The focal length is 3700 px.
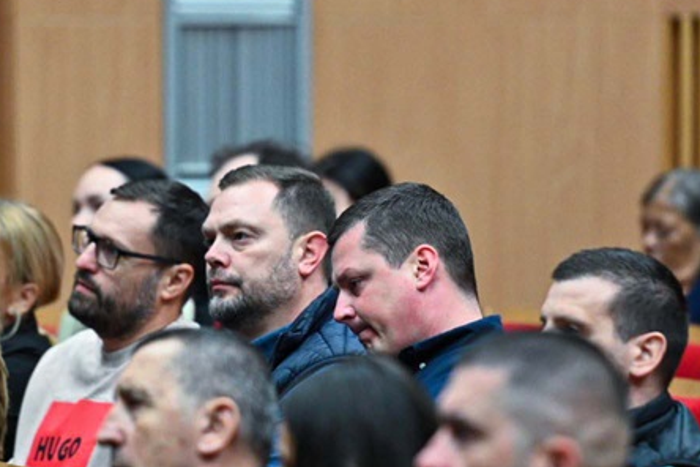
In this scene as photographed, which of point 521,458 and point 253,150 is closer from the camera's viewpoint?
point 521,458

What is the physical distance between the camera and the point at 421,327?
742 cm

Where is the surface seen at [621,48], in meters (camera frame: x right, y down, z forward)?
(1.22, -0.83, 16.61)

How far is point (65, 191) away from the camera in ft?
50.5

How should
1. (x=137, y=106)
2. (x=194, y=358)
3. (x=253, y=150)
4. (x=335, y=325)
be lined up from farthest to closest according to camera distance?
1. (x=137, y=106)
2. (x=253, y=150)
3. (x=335, y=325)
4. (x=194, y=358)

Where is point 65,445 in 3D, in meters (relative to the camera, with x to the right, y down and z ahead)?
(-0.64, 0.48, 8.37)

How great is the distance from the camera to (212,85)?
1593cm

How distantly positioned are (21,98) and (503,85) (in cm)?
232

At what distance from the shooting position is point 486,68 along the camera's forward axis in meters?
16.3

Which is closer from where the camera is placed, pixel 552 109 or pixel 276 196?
pixel 276 196

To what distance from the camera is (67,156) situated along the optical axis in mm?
15405

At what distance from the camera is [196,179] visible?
1583 centimetres

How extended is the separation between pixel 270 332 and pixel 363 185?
500cm

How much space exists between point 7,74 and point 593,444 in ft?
37.2

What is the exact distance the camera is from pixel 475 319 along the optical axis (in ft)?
24.7

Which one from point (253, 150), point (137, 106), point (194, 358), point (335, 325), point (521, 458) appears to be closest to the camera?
point (521, 458)

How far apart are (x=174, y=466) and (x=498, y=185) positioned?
10.8 m

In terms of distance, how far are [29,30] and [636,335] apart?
8.52 meters

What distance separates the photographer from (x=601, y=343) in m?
7.01

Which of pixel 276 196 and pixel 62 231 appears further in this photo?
pixel 62 231

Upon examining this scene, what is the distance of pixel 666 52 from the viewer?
16.8 meters

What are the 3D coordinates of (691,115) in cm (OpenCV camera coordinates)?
(157, -54, 1700)

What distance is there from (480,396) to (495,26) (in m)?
12.0
